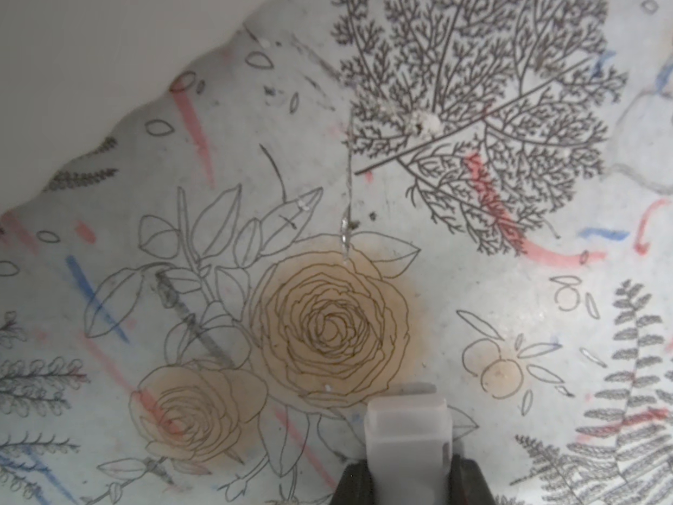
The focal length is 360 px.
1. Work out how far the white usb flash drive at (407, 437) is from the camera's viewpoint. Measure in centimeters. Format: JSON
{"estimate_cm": 8.0}
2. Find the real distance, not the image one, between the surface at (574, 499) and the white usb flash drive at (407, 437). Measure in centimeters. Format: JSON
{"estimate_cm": 5.0}
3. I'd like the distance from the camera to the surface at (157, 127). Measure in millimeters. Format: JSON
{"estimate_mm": 78}
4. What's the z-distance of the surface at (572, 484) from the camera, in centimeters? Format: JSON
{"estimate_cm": 8.2}
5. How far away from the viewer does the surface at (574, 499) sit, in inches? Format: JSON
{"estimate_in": 3.3}
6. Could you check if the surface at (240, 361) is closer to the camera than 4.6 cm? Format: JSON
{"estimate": false}
